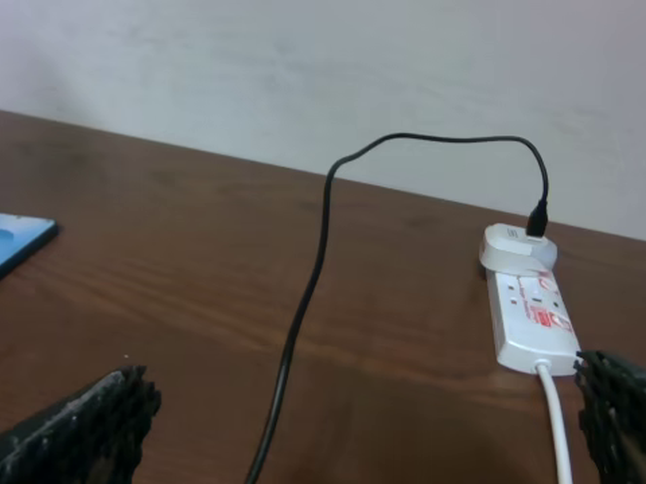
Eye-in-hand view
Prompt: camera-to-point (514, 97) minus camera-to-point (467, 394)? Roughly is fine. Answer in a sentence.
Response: The depth of point (514, 97) exceeds that of point (467, 394) by 22 cm.

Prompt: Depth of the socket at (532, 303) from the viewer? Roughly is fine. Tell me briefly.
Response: The camera depth at the socket at (532, 303) is 37 cm.

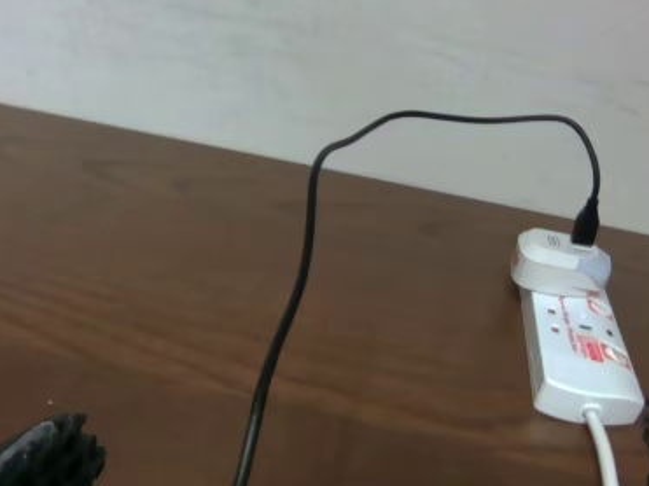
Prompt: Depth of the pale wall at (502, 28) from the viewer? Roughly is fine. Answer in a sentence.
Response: The camera depth at the pale wall at (502, 28) is 53 cm.

